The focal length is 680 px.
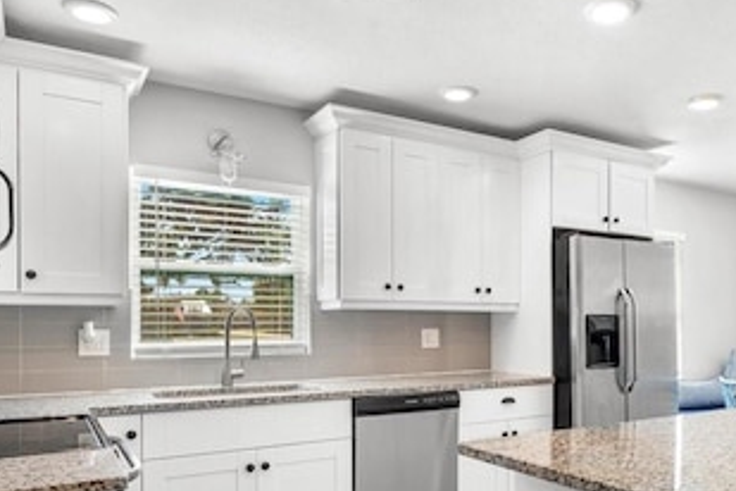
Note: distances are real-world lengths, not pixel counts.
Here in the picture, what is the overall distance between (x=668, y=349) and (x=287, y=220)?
2423mm

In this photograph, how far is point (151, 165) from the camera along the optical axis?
3.57 metres

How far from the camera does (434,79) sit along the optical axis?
11.2 feet

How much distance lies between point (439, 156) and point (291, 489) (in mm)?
1975

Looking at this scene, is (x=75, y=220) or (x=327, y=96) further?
(x=327, y=96)

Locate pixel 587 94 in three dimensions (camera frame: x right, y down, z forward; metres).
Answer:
(1.17, -0.79, 3.51)

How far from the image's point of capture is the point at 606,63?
10.2ft

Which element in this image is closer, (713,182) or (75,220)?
(75,220)

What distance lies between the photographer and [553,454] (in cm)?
152

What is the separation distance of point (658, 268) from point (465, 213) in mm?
1269

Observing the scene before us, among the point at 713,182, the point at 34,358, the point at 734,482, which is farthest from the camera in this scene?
the point at 713,182

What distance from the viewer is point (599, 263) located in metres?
3.83

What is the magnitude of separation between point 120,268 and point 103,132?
0.57 meters

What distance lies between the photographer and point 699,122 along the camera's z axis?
12.8 ft

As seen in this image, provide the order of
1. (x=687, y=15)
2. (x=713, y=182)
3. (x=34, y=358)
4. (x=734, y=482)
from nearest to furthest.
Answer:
1. (x=734, y=482)
2. (x=687, y=15)
3. (x=34, y=358)
4. (x=713, y=182)

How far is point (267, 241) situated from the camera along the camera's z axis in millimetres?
3799

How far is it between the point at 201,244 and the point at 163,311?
0.39 m

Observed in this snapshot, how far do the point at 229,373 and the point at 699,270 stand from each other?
4.20 m

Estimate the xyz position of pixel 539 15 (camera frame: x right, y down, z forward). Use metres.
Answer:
(0.69, -0.89, 2.69)

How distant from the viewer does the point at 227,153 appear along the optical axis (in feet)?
11.9

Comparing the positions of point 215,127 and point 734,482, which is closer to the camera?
point 734,482

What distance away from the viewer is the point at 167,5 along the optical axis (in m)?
2.81

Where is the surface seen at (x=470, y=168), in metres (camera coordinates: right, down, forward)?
(0.63, -0.45, 4.01)
